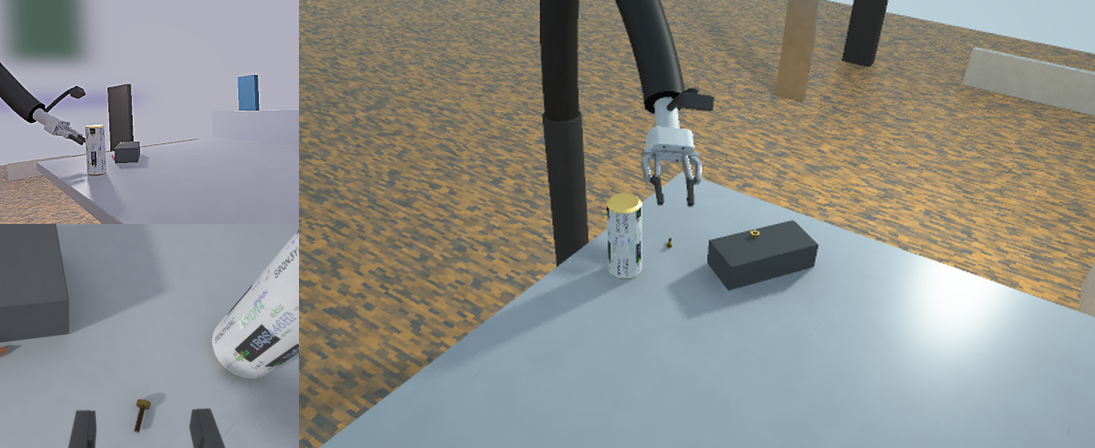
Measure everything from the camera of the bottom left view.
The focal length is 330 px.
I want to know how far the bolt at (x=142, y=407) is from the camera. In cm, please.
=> Around 22.5 cm.
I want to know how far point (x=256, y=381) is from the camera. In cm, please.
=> Around 26.1 cm.
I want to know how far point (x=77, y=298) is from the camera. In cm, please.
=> Around 25.9 cm.
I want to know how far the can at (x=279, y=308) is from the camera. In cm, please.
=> Around 18.5 cm.
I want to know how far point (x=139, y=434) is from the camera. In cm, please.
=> Around 22.3 cm.
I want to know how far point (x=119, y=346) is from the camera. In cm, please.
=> Around 24.8 cm.
